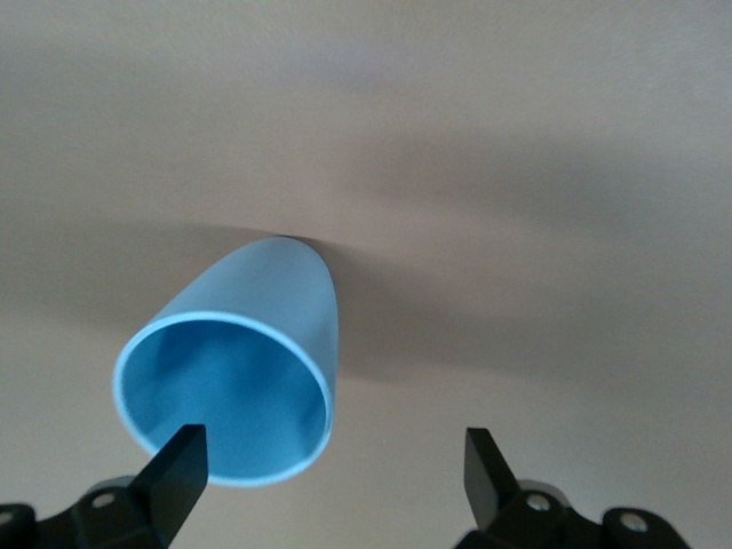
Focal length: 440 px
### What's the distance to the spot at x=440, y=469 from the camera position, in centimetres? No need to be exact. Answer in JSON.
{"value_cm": 31}

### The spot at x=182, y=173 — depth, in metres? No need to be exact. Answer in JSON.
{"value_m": 0.23}

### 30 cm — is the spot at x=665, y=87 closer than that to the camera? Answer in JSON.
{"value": true}

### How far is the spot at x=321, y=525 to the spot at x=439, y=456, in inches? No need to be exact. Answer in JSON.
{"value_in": 5}

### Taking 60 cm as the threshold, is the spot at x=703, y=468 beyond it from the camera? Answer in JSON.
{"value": false}

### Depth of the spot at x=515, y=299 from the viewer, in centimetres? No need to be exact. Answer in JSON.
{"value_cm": 25}

